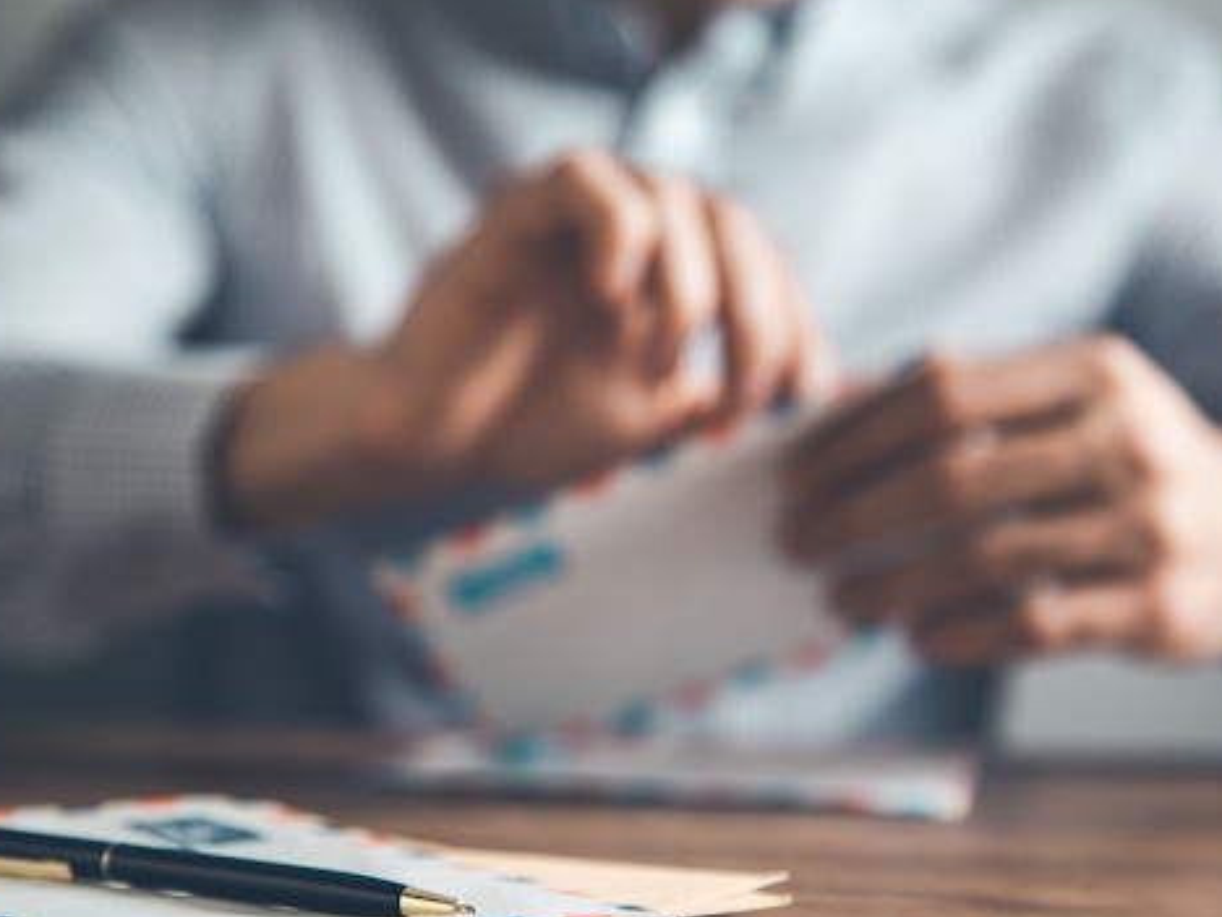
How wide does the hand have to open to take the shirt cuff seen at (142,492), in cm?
I'd estimate 10.4 centimetres.
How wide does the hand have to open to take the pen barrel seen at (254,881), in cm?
I'd estimate 0.9 centimetres.
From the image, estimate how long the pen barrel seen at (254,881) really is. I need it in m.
0.067 metres or so.
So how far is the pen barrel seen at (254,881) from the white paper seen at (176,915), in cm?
It comes to 1.9 centimetres.
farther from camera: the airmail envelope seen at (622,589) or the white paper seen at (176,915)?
That would be the airmail envelope.
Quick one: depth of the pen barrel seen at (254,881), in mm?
Its depth is about 668 millimetres.
